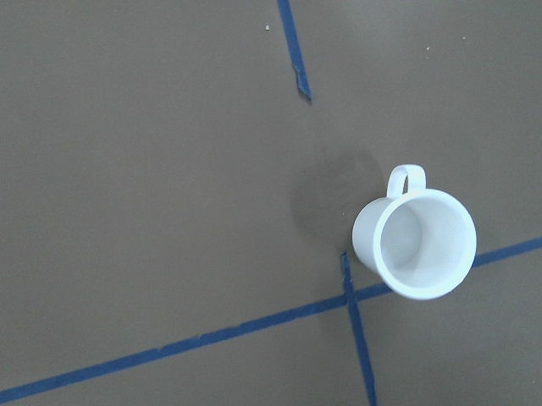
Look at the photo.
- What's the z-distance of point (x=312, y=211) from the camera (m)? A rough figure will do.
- ~0.35 m
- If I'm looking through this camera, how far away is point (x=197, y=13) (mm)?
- ~336 mm
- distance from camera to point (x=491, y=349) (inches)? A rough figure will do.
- ~15 in
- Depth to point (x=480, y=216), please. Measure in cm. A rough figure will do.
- ~37 cm
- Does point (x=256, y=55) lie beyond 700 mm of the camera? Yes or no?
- no
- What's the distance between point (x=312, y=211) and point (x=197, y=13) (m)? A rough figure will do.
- ~0.20 m
